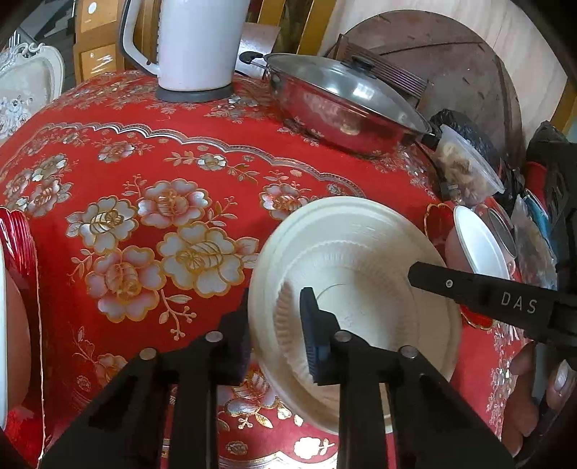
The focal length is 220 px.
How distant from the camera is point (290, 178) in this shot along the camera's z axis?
0.217 metres

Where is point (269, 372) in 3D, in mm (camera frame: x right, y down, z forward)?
(-3, 56, 79)

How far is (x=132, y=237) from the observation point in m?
0.142

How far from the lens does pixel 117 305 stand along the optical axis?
0.371 feet

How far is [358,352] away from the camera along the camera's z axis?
68mm

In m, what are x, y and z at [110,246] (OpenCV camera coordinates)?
(-0.126, 0.007, 0.133)

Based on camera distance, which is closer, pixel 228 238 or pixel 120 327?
pixel 120 327

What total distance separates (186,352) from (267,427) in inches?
3.14

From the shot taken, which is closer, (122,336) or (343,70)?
(122,336)

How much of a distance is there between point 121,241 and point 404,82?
942mm

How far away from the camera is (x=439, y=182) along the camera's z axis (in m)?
0.285

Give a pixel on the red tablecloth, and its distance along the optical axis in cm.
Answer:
(144, 173), 17.9 cm

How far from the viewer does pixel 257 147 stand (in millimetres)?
235

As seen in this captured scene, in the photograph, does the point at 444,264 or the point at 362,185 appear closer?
the point at 444,264

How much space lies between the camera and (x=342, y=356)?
0.069 meters

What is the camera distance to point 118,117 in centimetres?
22.7

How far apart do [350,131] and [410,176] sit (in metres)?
0.143

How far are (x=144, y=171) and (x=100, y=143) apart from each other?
10.5 cm
